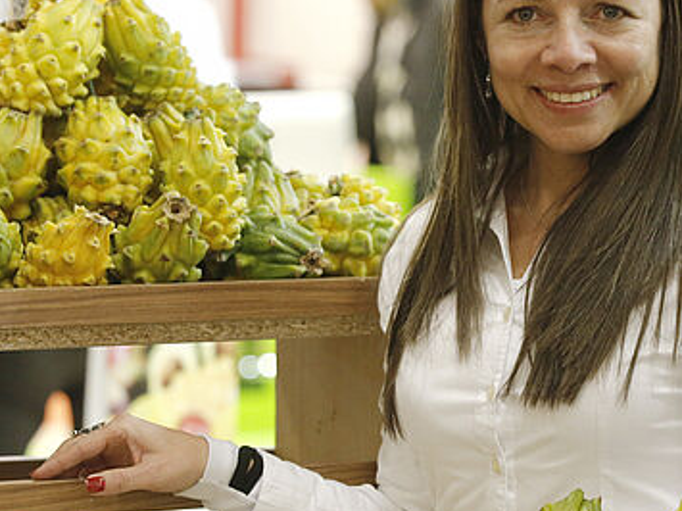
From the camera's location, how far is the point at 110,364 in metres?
4.39

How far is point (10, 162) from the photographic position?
2.12 metres

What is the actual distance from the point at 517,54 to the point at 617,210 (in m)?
0.19

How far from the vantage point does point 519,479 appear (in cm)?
203

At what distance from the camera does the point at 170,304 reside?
2099 mm

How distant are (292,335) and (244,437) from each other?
164 inches

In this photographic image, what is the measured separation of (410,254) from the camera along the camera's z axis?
7.37ft

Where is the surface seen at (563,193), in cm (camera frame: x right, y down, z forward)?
(25, -7, 216)

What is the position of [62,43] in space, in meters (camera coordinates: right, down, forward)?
(-0.30, -0.23, 2.17)

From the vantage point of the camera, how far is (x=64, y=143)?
7.07 feet

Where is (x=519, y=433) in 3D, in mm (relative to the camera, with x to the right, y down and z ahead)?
(185, 184, 2030)

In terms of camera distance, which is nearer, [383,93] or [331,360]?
[331,360]

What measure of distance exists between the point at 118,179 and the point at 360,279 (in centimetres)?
31

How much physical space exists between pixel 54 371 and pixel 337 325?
249 centimetres

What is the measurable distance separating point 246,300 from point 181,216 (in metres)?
0.12

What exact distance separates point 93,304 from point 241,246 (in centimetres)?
25

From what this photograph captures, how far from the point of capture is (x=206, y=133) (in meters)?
2.20

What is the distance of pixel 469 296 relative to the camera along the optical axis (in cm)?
211

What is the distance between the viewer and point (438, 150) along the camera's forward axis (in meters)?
2.29

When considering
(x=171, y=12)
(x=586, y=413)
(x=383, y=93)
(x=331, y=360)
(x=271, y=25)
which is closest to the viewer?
(x=586, y=413)

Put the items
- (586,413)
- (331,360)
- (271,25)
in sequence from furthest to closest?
1. (271,25)
2. (331,360)
3. (586,413)

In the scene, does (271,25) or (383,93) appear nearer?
(383,93)

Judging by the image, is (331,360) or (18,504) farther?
(331,360)
